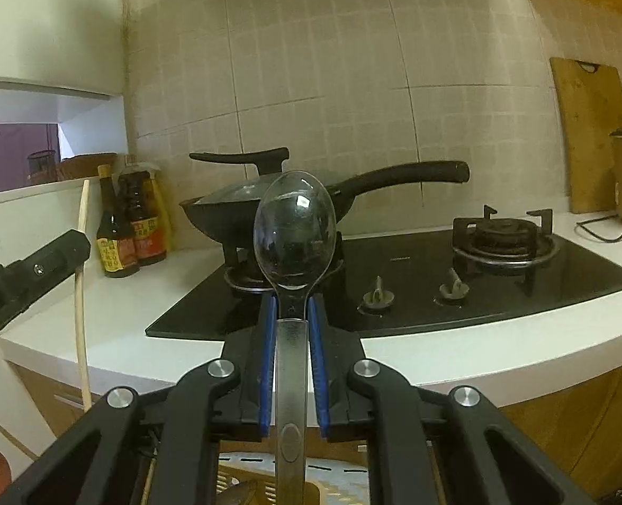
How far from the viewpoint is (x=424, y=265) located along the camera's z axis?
0.53 meters

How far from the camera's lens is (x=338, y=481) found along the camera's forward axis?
28.1 cm

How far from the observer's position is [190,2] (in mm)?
699

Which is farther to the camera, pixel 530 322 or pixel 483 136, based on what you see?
pixel 483 136

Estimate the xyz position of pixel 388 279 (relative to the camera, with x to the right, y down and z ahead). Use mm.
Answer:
(120, 42, 492)

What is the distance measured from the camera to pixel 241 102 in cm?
77.9

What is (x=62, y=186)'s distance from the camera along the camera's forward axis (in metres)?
0.58

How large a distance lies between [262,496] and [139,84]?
1033 mm

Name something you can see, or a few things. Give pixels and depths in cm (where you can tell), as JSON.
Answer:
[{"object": "metal spoon", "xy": [295, 228], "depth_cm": 12.9}, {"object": "black gas hob", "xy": [480, 286], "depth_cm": 41.0}, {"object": "cutting board", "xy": [592, 138]}]

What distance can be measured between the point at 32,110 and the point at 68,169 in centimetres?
24.8

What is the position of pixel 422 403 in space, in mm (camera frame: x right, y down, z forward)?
(30, 40, 76)

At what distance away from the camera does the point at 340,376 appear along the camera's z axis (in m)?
0.08

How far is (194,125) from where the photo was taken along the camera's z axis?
0.81 meters

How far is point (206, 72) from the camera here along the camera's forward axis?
0.76m

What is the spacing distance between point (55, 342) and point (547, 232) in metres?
0.88

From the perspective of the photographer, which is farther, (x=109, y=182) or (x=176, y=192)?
(x=176, y=192)

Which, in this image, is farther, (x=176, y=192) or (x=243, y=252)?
(x=176, y=192)

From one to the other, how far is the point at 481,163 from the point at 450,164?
535 millimetres
